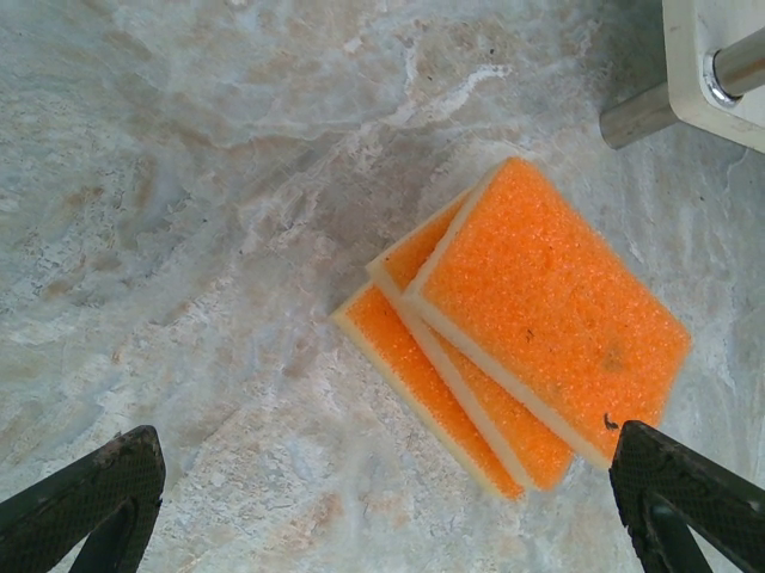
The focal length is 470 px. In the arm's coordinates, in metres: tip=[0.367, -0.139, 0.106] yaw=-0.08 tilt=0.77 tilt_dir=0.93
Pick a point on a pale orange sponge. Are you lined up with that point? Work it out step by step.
Pale orange sponge: pixel (521, 285)
Going straight down, the gripper lands at: (269, 407)
Offset right in the picture ≈ 0.072 m
Offset up in the picture ≈ 0.044 m
Picture right, in the arm's axes = (cos(yaw), sin(yaw)) = (cos(-0.08), sin(-0.08)) = (0.997, -0.080)
Picture up, in the arm's axes = (-sin(yaw), cos(yaw)) = (0.080, 0.997)
Move = offset right · picture right + offset up · picture up = 0.072 · (0.997, -0.080) + 0.044 · (0.080, 0.997) = (0.075, 0.038) m
Target = tip + move = (0.367, -0.139) + (0.075, 0.038) = (0.442, -0.101) m
Length of the move = √(0.075² + 0.038²) = 0.084 m
Lined up (within 0.02 m)? 0.084 ≥ 0.02, so no
